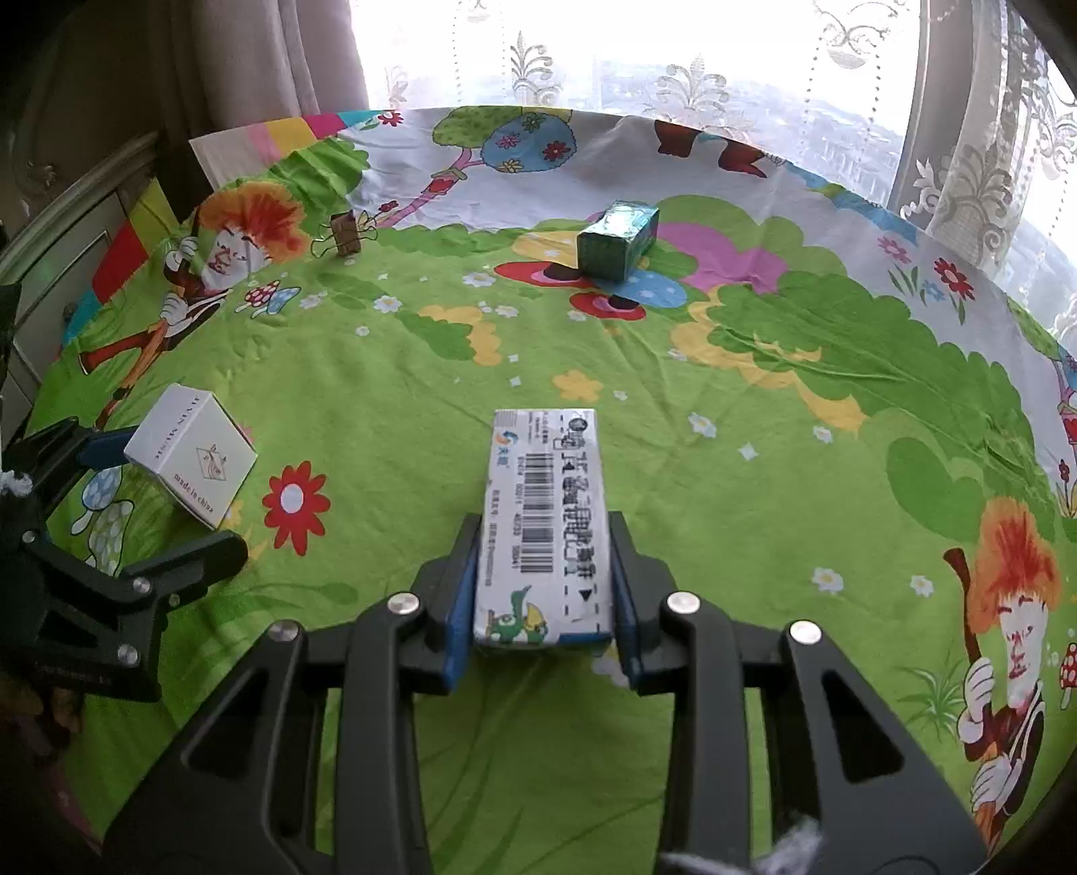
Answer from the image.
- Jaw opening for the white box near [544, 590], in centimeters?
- Around 3.1 centimeters, I'd say.
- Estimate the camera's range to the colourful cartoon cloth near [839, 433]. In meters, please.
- The camera is 0.148 meters from the colourful cartoon cloth near [839, 433].
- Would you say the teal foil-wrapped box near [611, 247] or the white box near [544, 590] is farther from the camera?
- Probably the teal foil-wrapped box.
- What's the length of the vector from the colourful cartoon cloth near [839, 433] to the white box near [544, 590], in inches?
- Just about 5.7 inches.
